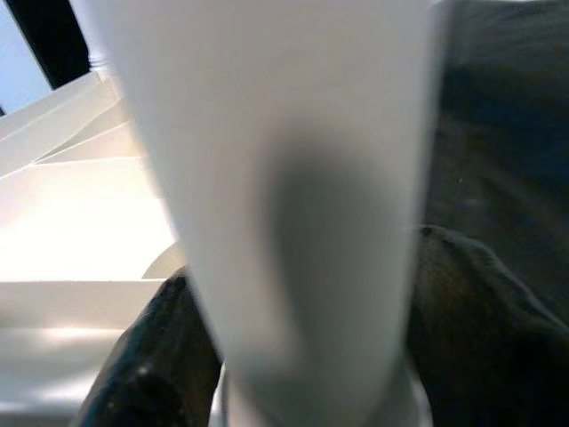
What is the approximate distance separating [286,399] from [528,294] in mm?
47

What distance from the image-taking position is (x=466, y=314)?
6.3 cm

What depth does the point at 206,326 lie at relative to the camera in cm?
6.7

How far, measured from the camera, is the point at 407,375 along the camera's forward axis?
0.070 meters

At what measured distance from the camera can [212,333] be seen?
67mm

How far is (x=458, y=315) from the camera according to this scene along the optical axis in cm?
6.4

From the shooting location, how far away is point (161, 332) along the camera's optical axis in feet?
0.202

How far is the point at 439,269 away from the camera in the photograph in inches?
2.72

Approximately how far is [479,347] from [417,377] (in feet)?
0.050

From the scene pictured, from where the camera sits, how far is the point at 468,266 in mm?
66

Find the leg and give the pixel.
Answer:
(285, 177)

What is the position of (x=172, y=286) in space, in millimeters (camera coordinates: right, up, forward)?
(-21, -14, 67)

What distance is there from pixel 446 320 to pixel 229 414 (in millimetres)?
48

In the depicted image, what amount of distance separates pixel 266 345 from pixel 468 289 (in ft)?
0.121

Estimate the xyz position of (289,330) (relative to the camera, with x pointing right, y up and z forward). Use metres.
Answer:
(0.001, -0.021, 0.062)
